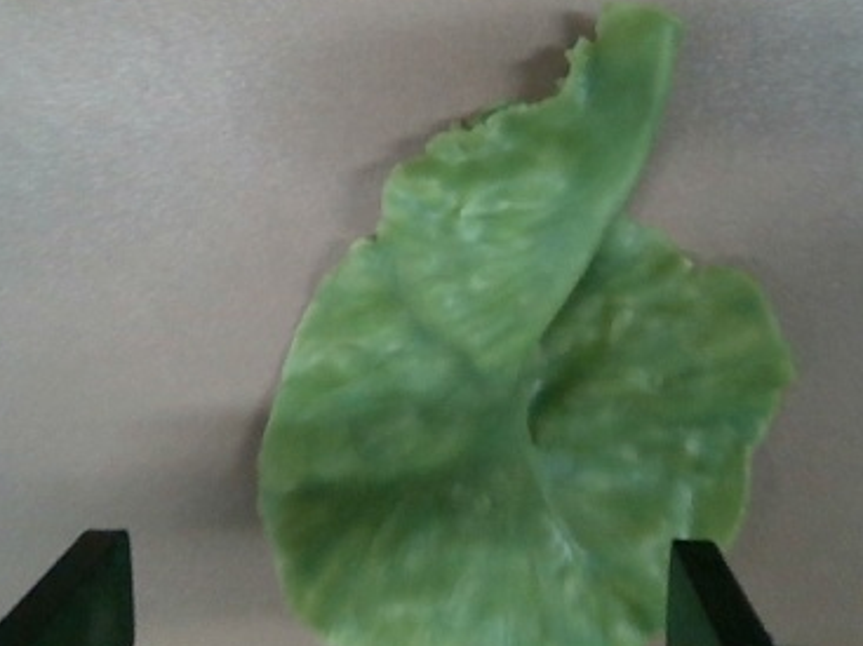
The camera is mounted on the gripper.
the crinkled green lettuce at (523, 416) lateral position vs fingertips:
Right by 24mm.
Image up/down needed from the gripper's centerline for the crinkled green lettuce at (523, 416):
Up.
